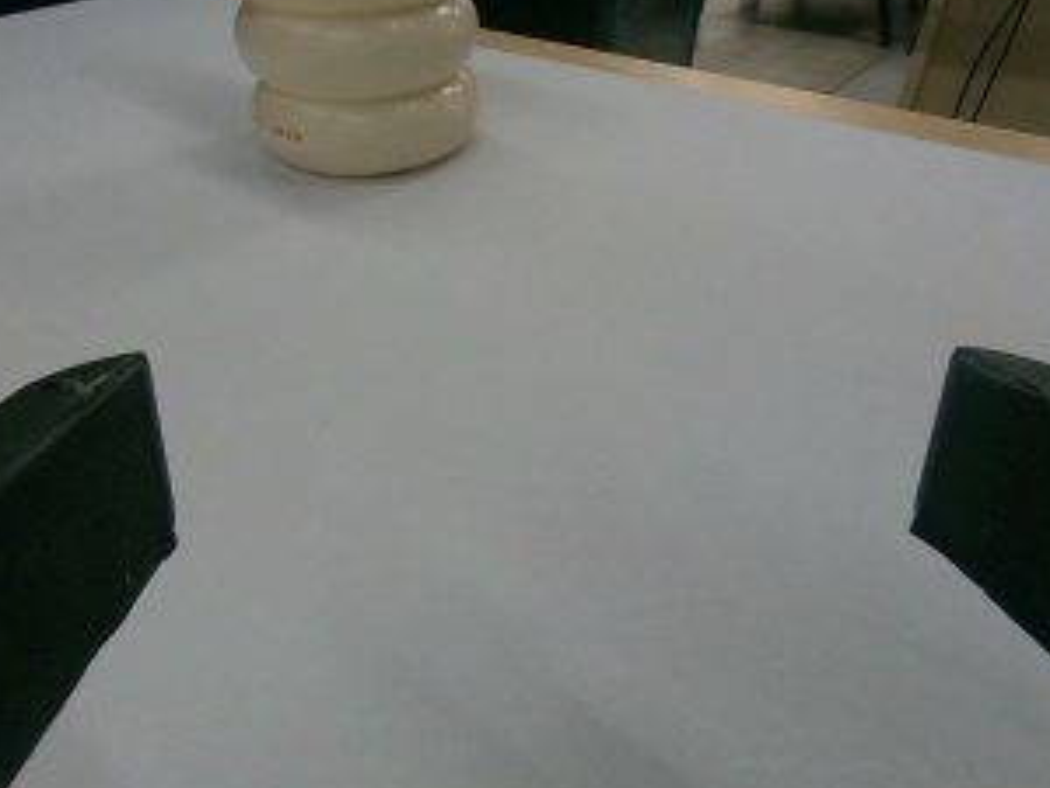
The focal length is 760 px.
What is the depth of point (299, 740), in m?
0.139
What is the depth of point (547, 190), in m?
0.319
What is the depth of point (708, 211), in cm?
30.2
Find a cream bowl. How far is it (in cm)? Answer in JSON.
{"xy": [369, 138], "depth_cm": 31.3}
